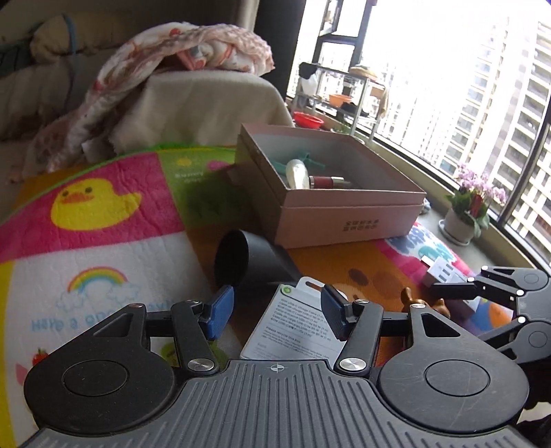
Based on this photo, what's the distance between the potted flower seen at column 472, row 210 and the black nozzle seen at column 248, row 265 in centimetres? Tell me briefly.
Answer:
174.7 cm
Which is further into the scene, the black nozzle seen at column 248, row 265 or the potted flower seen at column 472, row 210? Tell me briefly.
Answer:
The potted flower is further away.
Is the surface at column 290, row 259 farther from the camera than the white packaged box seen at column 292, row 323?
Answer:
yes
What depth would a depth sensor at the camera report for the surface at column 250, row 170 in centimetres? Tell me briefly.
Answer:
About 31.3 cm.
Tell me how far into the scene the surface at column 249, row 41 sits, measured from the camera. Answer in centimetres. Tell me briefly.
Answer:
It's 43.5 cm away.
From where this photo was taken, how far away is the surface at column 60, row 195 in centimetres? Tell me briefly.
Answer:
24.6 cm.
